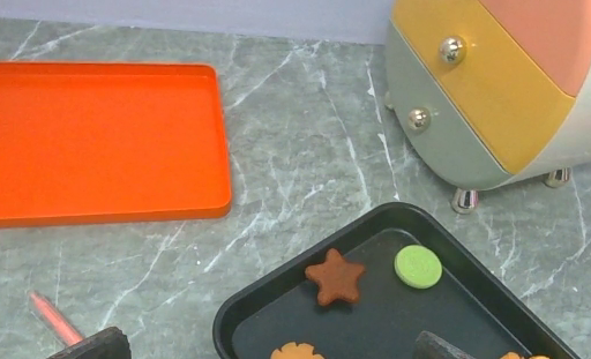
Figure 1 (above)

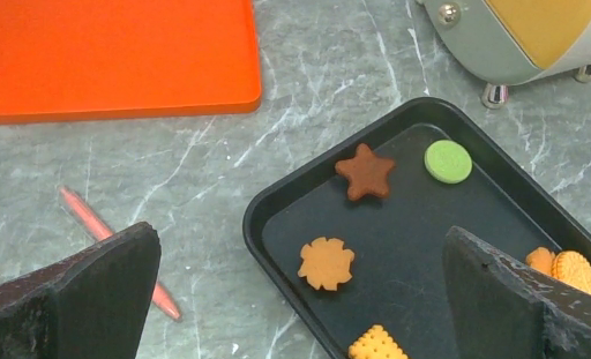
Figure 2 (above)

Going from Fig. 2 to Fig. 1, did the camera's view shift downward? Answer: no
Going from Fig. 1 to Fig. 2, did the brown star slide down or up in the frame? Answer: up
